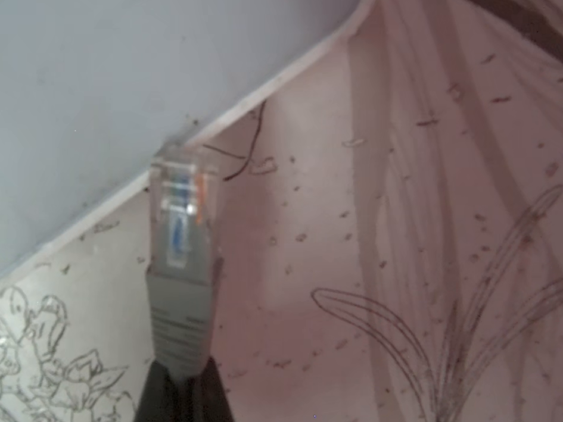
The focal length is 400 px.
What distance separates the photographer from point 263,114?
95mm

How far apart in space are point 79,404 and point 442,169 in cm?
10.9

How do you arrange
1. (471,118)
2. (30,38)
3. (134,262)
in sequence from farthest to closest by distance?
(471,118), (134,262), (30,38)

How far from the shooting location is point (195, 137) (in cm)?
9.0

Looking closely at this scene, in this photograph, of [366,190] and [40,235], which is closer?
[40,235]

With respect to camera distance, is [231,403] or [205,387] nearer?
[205,387]

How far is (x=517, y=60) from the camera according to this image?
0.378ft

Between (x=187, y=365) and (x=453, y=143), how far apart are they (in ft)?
0.273

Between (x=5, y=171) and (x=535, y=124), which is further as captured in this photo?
(x=535, y=124)

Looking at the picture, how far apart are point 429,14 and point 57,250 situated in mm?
103

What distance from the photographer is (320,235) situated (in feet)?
0.362

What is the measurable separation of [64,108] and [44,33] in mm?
15

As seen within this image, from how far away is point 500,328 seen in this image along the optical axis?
0.138m

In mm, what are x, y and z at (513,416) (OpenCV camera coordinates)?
(65, 55, 150)

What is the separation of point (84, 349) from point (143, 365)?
0.051 ft

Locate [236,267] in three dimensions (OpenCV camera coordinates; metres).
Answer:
(-0.012, 0.013, 0.105)

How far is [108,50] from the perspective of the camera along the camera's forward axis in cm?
7.8

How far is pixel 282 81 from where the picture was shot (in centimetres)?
9.4

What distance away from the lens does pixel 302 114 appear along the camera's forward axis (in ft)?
0.324

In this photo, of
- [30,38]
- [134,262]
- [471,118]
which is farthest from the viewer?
[471,118]

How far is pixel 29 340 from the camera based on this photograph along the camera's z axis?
9.2cm

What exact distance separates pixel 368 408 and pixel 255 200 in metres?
0.068

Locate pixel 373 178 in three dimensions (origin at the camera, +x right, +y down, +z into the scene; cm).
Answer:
(2.2, -0.8, 11.1)
